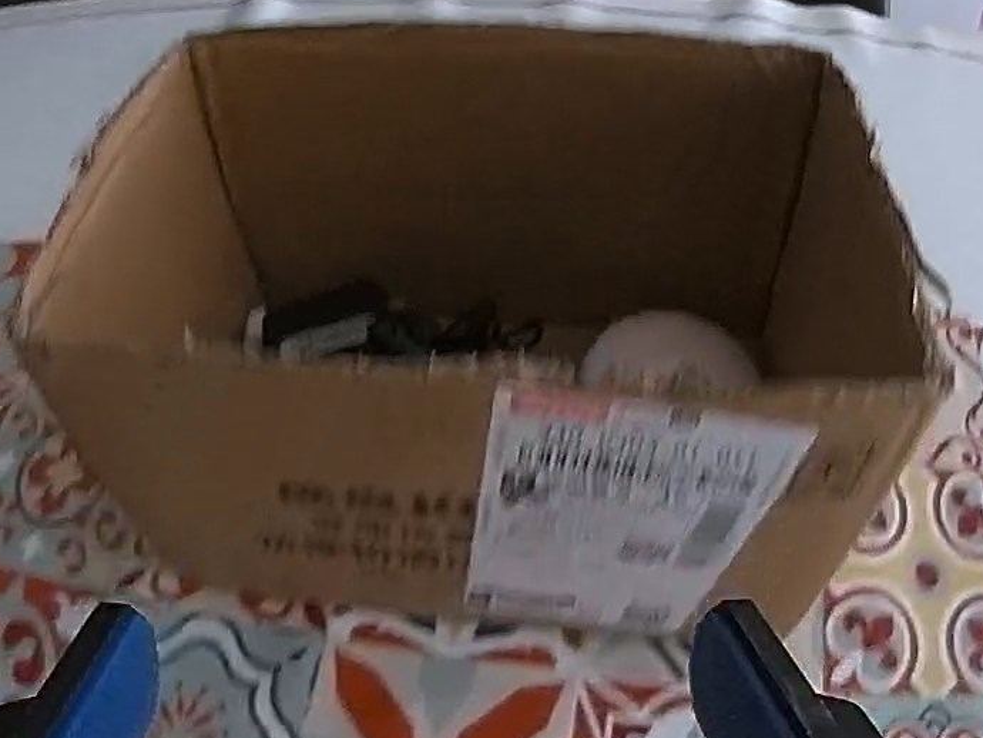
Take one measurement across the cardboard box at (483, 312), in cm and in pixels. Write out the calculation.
Real size ~ 19.7 cm
Endpoints: (467, 610), (500, 25)
Size in the image = sqrt((500 - 467)**2 + (610 - 25)**2) = 586 px
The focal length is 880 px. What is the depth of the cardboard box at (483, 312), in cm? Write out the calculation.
Distance = focal length * real size / size in the image = 880 * 19.7 / 586 = 29.6 cm
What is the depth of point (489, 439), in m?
0.21
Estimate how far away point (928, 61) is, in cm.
50.6
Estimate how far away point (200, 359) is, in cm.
20.2
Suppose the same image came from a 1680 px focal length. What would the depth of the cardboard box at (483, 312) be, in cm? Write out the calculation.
Distance = focal length * real size / size in the image = 1680 * 19.7 / 586 = 56.5 cm
